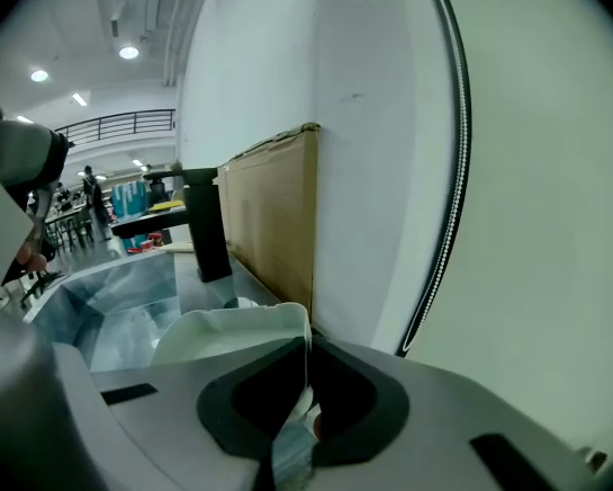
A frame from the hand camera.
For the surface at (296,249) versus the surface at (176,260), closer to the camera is the surface at (296,249).
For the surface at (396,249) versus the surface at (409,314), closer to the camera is the surface at (396,249).
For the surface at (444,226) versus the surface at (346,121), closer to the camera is the surface at (346,121).
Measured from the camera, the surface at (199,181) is 21.6 cm away.
